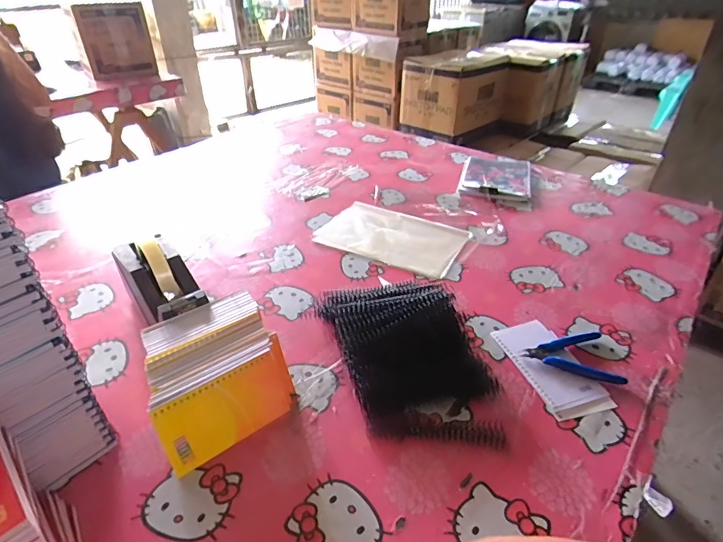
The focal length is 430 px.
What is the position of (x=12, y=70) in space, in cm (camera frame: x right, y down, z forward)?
(-109.5, -62.8, 134.6)

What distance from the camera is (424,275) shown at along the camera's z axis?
28.13 inches

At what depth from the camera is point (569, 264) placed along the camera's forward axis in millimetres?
739

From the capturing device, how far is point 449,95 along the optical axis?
75.72 inches

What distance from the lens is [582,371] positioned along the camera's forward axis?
53.9 cm

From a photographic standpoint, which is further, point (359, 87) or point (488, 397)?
point (359, 87)

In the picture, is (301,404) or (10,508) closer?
(10,508)

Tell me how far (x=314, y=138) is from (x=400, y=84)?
1.164 m

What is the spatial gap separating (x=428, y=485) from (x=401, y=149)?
96.9 cm

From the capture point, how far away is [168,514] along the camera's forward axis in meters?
0.405

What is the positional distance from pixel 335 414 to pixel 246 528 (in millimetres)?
145

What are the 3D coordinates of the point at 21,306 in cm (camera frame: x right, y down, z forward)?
(-27.5, 2.9, 34.7)

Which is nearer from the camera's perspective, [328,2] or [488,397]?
[488,397]

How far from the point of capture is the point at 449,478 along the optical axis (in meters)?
0.433

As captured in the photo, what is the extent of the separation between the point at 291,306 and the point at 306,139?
771 mm

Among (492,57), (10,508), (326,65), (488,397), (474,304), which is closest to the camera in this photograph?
(10,508)

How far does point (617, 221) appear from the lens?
86.2cm

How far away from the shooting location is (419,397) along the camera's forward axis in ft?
1.675

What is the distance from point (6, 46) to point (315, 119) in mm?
996

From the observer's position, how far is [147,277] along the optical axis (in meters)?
0.561

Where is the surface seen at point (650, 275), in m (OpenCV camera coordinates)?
(0.482, 0.008, 0.715)

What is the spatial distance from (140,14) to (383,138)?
1416 millimetres

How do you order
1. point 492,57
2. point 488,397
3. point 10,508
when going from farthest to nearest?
point 492,57 > point 488,397 > point 10,508
